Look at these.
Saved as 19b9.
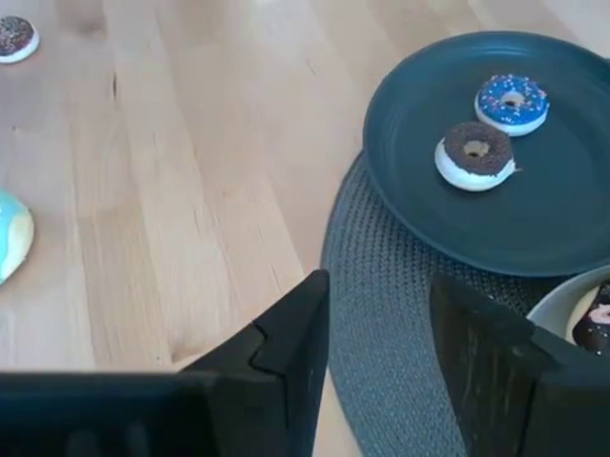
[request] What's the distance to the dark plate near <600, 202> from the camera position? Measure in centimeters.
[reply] roughly 24.4 cm
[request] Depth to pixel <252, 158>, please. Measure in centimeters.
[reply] roughly 31.9 cm
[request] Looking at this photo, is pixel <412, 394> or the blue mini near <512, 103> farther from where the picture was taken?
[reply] the blue mini near <512, 103>
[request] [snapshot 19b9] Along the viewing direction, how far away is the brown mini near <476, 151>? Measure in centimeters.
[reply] roughly 26.3 cm
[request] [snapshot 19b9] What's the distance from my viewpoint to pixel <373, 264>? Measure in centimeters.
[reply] roughly 26.4 cm
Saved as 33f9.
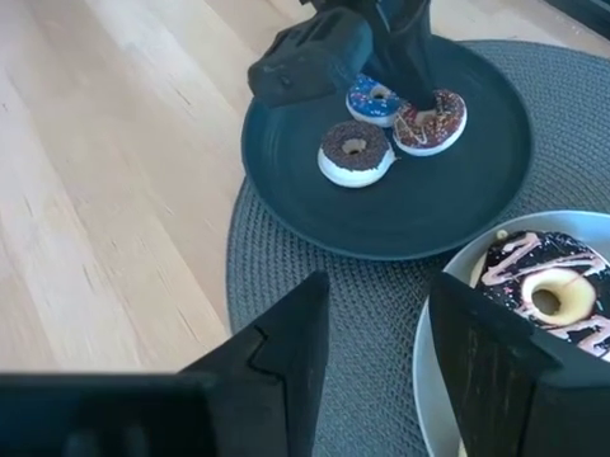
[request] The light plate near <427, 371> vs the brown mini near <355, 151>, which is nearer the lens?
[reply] the light plate
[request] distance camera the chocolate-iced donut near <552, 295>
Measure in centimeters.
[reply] roughly 21.7 cm
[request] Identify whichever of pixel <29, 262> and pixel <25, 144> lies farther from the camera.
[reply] pixel <25, 144>
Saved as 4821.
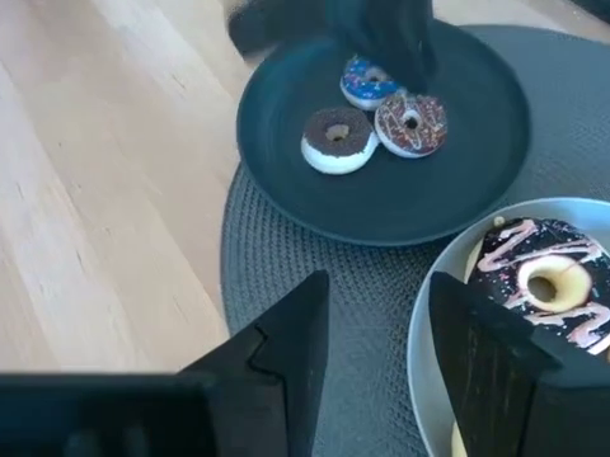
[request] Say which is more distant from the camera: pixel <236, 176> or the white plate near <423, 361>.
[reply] pixel <236, 176>
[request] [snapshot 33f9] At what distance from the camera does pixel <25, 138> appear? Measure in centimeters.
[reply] roughly 35.7 cm
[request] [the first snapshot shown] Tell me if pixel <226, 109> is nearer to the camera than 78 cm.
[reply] yes
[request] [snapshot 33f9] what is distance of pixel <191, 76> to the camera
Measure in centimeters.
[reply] roughly 36.7 cm
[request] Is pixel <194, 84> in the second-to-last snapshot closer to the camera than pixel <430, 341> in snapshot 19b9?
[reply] no
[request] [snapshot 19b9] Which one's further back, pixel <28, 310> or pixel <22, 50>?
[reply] pixel <22, 50>
